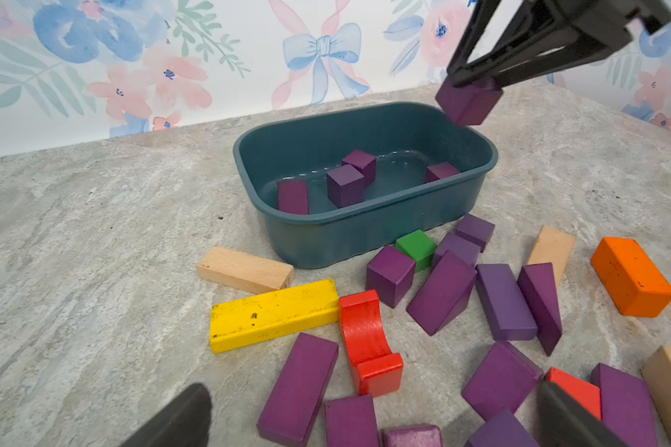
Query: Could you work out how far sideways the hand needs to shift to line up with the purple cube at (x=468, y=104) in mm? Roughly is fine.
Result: 59 millimetres to the right
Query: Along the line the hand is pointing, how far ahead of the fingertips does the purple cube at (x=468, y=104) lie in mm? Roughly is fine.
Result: ~157 millimetres
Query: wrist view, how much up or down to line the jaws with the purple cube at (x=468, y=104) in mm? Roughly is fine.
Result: 43 millimetres up
